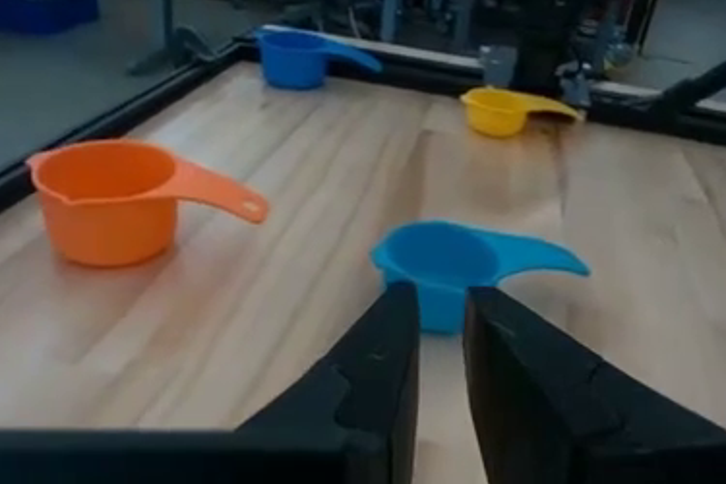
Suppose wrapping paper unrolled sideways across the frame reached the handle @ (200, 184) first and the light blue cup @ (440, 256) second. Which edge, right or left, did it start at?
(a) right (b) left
b
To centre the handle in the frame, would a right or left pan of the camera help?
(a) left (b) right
a
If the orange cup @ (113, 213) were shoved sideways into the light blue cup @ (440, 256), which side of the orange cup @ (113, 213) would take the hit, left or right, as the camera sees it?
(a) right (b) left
a
